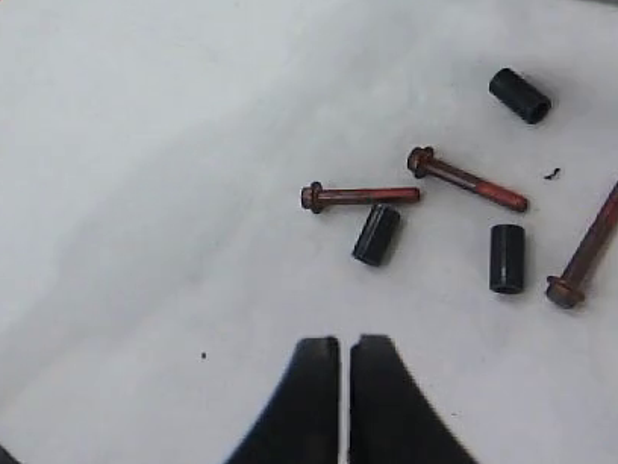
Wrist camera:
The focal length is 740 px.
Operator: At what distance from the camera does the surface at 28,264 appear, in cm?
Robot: 57.1 cm
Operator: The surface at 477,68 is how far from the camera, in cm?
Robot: 44.4 cm
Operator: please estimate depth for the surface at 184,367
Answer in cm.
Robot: 47.7 cm
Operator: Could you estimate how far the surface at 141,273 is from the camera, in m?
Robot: 0.517 m
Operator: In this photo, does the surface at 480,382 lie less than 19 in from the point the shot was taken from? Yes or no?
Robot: yes
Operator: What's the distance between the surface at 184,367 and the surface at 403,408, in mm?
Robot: 399 mm
